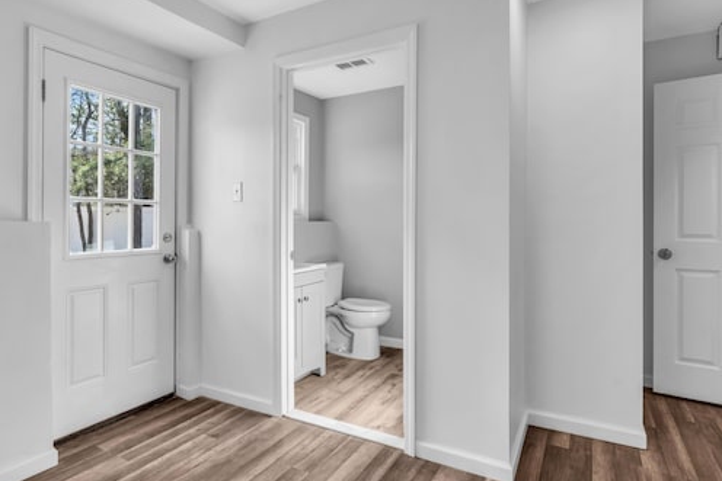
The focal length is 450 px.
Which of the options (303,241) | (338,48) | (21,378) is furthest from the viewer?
(303,241)

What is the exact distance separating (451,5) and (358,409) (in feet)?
7.39

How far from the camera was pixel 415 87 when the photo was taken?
216 centimetres

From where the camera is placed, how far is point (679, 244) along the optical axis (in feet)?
9.72

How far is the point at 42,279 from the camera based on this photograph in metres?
2.01

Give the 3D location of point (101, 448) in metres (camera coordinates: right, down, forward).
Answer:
(-1.29, 1.03, 2.23)

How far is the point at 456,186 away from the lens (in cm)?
210

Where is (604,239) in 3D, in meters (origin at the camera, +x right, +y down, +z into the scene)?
(1.26, -0.01, 2.43)

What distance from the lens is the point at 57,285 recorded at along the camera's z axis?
2.23 meters

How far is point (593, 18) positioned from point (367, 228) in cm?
244

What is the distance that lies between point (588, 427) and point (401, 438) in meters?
0.99

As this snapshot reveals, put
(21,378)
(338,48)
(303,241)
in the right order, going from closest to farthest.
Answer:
1. (21,378)
2. (338,48)
3. (303,241)

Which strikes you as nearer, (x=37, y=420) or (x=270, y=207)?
(x=37, y=420)

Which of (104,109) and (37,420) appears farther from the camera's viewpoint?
(104,109)

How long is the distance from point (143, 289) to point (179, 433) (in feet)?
2.76

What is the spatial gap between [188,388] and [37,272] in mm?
1242

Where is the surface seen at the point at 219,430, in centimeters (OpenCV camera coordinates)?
(-77, 103, 247)

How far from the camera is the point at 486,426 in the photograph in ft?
6.79

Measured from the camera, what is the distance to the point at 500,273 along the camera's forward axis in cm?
202

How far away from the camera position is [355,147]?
427 centimetres

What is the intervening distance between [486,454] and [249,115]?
2177 mm

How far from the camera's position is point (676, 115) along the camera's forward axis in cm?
293
